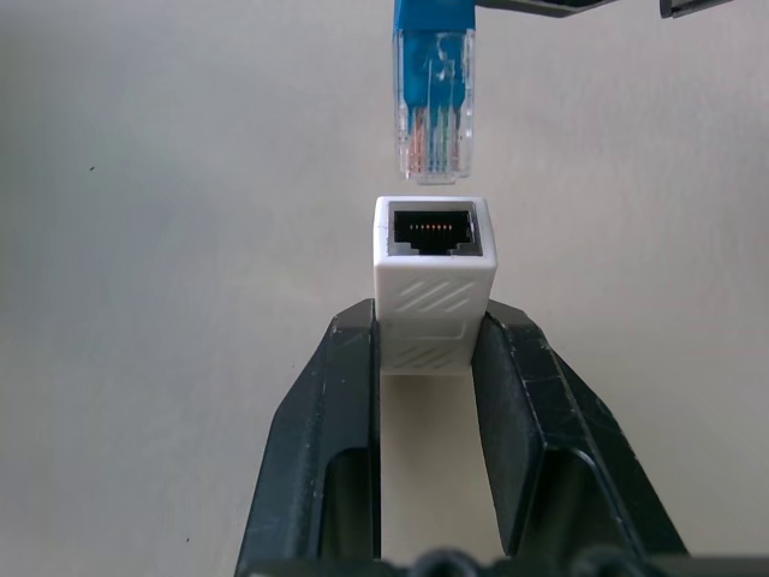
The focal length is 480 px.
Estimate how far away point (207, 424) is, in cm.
10.3
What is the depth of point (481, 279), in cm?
8.1
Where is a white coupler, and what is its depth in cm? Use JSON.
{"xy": [433, 286], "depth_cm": 8.3}
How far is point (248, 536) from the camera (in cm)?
5.6
